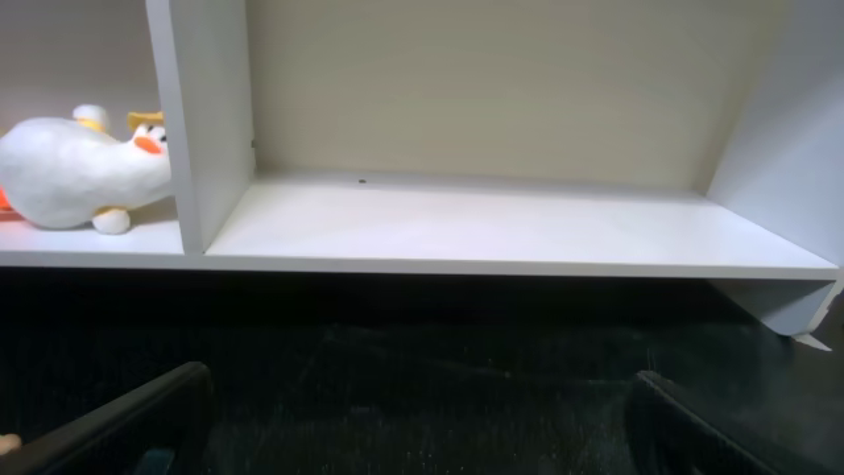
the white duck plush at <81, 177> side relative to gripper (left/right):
Left.
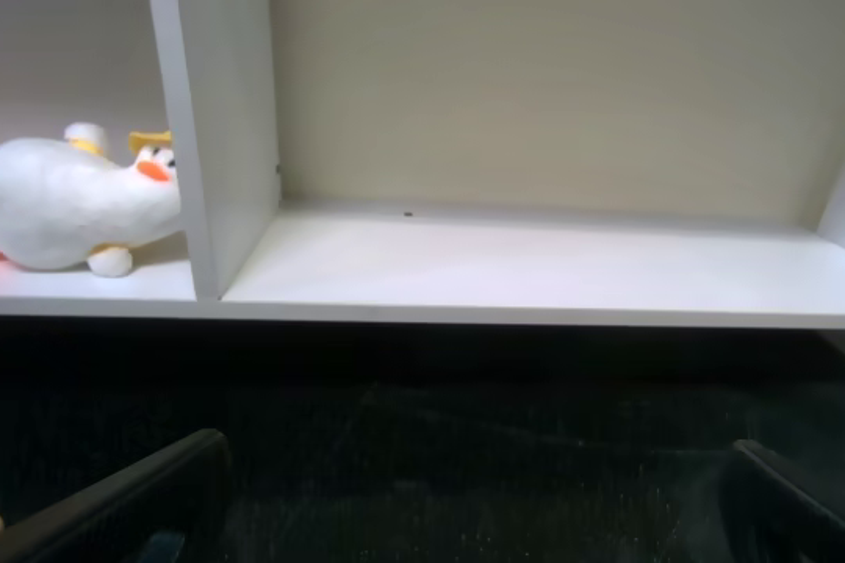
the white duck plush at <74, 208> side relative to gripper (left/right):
Left.
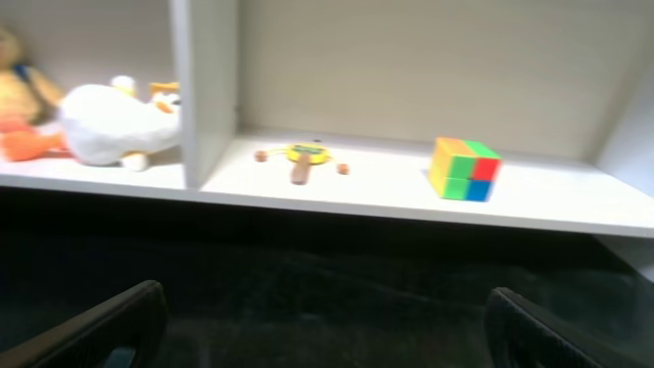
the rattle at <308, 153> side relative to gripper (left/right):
Left.
